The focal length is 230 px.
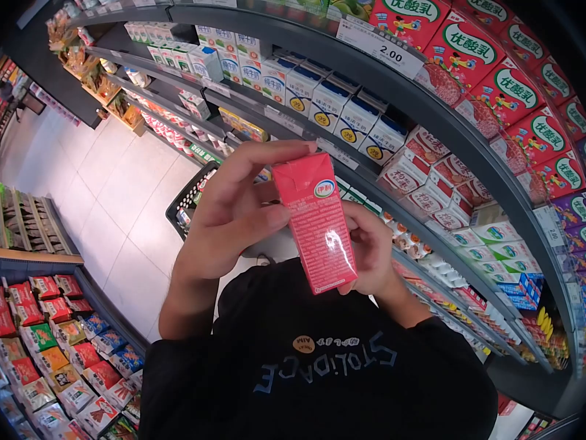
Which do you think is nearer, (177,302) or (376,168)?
(177,302)

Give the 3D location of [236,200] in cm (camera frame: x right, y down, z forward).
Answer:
(-4.6, -1.6, 17.8)

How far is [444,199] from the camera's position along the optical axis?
34.8 centimetres

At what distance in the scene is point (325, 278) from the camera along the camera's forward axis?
0.563 ft

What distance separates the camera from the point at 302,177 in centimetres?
14.8

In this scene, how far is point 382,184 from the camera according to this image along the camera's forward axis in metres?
0.445

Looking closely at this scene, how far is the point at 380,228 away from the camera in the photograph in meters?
0.218

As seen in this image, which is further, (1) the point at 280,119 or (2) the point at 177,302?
(1) the point at 280,119

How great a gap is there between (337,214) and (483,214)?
0.362 meters

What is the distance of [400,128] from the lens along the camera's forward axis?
0.367 metres

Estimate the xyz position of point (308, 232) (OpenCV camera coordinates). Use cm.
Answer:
(1.1, 0.9, 15.8)

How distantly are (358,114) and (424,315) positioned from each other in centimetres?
38.1

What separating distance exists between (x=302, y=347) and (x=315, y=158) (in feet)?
0.655

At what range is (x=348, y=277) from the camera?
0.176 metres

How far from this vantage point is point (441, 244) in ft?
1.520

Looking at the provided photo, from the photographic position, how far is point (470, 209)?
35.0cm

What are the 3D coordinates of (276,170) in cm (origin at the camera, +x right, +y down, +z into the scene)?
(-1.1, -3.3, 14.5)

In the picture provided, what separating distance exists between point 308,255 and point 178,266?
0.126 metres

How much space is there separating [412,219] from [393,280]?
274 millimetres

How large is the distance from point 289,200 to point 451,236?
17.04 inches
